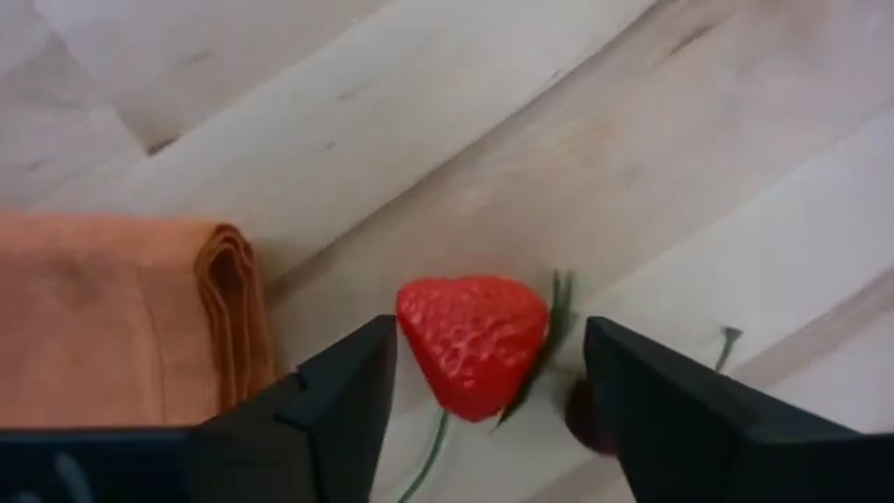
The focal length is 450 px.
To be in line with the orange cloth located at (126, 324), the fingertips should slide 0.08 metres to the left.
Looking through the camera, the red strawberry located at (472, 344) is about 0.10 metres away.
In the gripper frame, the orange cloth located at (126, 324)'s up/down displacement from the approach line is 0.01 metres up.
